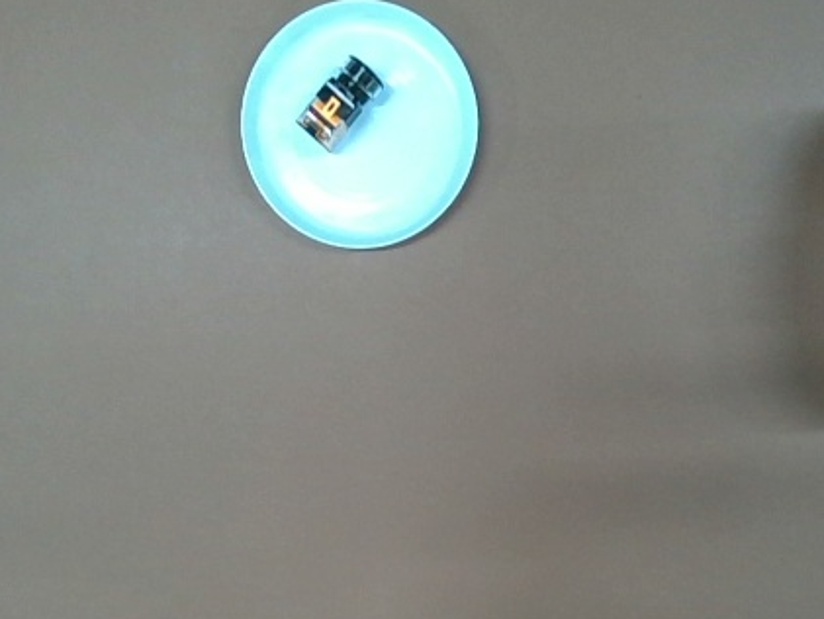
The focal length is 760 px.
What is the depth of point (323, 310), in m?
0.634
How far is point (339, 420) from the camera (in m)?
0.650
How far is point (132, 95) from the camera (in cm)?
60.8
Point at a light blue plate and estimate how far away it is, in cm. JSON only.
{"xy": [390, 181], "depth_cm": 60.8}
